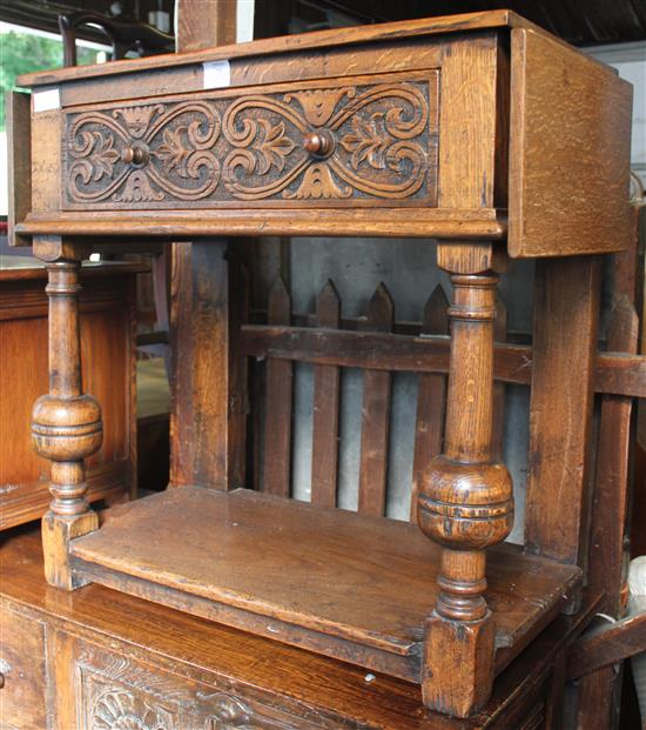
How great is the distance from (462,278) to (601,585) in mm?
771

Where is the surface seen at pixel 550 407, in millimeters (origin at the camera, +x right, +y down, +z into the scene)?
(374, 69, 1428)

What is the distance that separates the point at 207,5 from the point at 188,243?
466 millimetres

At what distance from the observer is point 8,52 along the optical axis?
6.93 metres

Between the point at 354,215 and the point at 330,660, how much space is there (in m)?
0.63

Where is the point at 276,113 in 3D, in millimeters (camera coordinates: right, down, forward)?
(-61, -329, 1139)

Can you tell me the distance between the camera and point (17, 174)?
1.40 m

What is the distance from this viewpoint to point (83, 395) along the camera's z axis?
4.86 feet

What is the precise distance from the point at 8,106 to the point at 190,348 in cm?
61

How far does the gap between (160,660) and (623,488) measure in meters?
0.82

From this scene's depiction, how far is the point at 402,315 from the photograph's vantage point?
1804 mm

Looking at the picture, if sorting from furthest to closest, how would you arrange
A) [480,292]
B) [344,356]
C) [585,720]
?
[344,356], [585,720], [480,292]

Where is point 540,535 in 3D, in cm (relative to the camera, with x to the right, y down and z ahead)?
(37, 29, 146)

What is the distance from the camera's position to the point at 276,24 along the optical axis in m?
2.14

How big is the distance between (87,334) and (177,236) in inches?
15.4

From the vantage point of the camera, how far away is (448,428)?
1.06m

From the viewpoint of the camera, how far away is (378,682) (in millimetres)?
1184

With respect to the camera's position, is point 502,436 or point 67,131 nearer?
point 67,131

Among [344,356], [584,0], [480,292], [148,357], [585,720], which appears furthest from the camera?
[148,357]

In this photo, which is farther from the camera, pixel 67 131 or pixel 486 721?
pixel 67 131

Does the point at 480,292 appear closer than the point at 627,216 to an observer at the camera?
Yes

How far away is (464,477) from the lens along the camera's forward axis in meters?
1.03

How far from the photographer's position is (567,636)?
4.42ft
